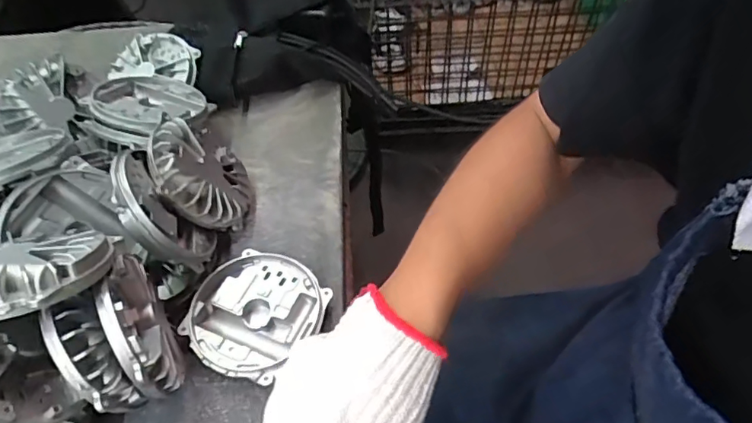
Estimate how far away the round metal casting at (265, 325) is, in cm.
45.2
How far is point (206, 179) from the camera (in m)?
0.49
